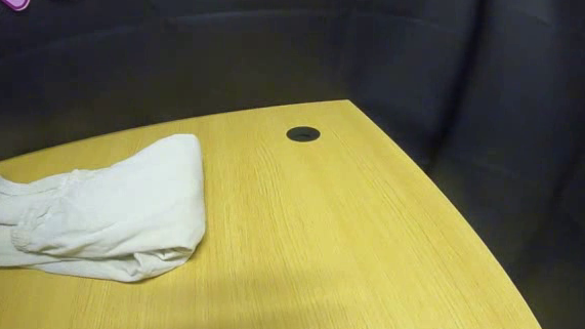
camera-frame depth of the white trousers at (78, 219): Roughly 325 millimeters.
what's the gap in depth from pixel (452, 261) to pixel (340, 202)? Roughly 90 millimeters.
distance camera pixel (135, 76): Roughly 510 millimeters.
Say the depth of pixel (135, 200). Roughly 353 millimeters.
